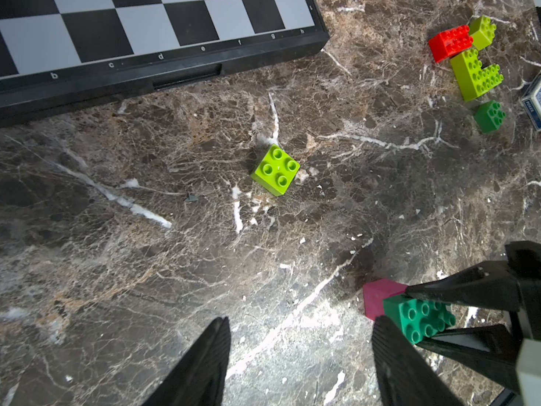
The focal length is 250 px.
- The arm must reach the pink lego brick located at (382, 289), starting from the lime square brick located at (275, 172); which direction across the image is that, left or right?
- right
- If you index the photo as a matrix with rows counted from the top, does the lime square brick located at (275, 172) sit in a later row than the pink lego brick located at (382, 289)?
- no
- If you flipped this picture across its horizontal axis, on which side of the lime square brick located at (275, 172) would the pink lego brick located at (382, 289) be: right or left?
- right
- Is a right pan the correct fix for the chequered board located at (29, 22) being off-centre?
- no
